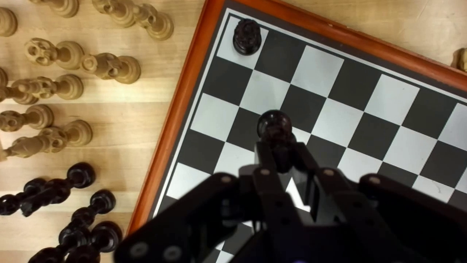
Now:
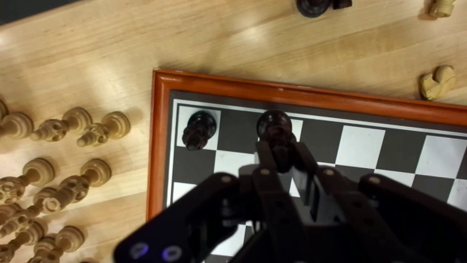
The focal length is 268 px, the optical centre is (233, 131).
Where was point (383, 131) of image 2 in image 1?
[417, 89]
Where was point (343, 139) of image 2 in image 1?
[378, 88]
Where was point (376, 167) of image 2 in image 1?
[402, 124]
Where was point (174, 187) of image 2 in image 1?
[202, 98]
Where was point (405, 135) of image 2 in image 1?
[437, 98]
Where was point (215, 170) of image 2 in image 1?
[246, 90]
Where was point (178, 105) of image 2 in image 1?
[230, 15]
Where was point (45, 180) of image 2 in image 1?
[73, 64]
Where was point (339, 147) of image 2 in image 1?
[371, 95]
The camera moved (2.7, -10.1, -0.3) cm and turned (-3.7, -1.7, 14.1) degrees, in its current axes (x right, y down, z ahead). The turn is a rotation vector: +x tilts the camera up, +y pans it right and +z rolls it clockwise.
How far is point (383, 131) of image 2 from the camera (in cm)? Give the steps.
Same point in image 1: (417, 89)
Lens distortion: small
Without the rotation = (417, 89) rotated by (3.7, 1.7, -14.1) degrees = (414, 24)
Disparity in y = 24 − 131 = -107 px
Pixels from centre = 24 − 131 = -107 px
Depth = (focal length × move down − pixels from centre × move ahead) ÷ disparity = (268 × (-10.1) − (-107) × (-0.3)) ÷ (-107) = (-2706.8 − 32.1) ÷ (-107) = -2738.9 ÷ (-107) = 25.6 cm
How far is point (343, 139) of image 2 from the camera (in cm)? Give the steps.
Same point in image 1: (378, 88)
Lens distortion: small
Without the rotation = (378, 88) rotated by (3.7, 1.7, -14.1) degrees = (373, 33)
Disparity in y = 33 − 139 = -106 px
Pixels from centre = 33 − 131 = -98 px
Depth = (focal length × move down − pixels from centre × move ahead) ÷ disparity = (268 × (-10.1) − (-98) × (-0.3)) ÷ (-106) = (-2706.8 − 29.4) ÷ (-106) = -2736.2 ÷ (-106) = 25.8 cm
